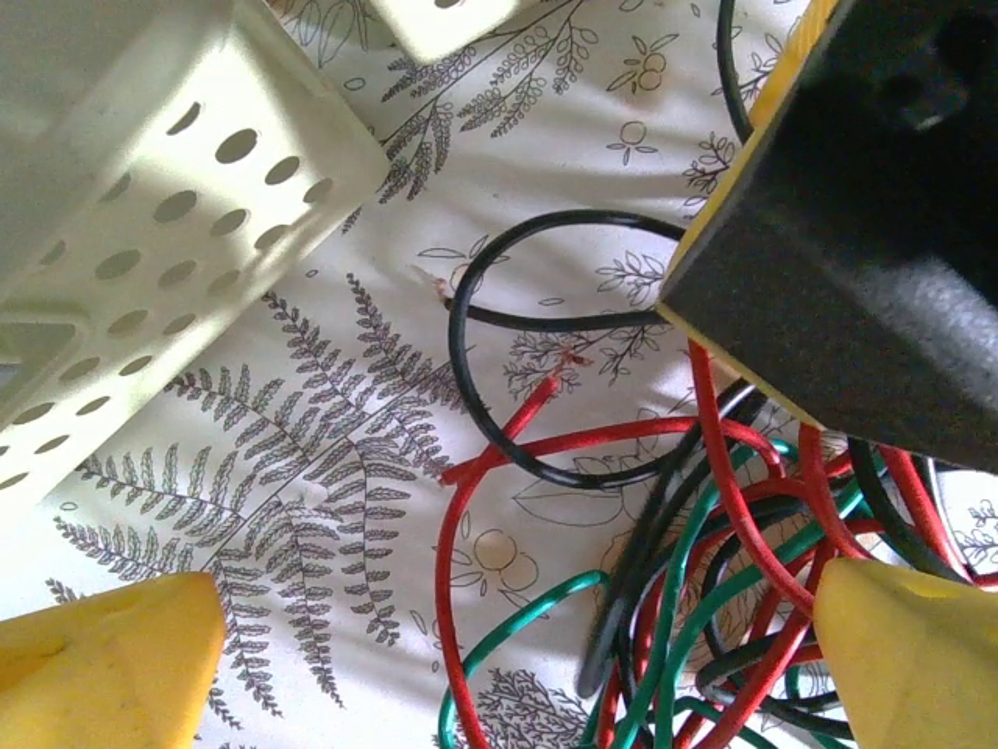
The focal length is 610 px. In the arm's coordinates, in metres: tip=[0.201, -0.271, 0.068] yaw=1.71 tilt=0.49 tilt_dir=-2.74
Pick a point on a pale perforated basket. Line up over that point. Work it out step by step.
Pale perforated basket: pixel (181, 156)
Going straight down, the gripper lands at: (545, 522)
Gap right in the picture: about -0.048 m
Gap up in the picture: about 0.068 m
Picture right, in the arm's axes = (cos(yaw), sin(yaw)) = (cos(1.71), sin(1.71)) = (-0.139, 0.990)
Picture up, in the arm's axes = (-sin(yaw), cos(yaw)) = (-0.990, -0.139)
Move = gap right * picture right + gap up * picture up = -0.048 * (-0.139, 0.990) + 0.068 * (-0.990, -0.139) = (-0.061, -0.057) m
New position = tip + move = (0.201, -0.271) + (-0.061, -0.057) = (0.140, -0.328) m
Length of the move = sqrt((-0.061)^2 + (-0.057)^2) = 0.083 m
Lined up to begin with (within 0.02 m)? 0.083 >= 0.02, so no
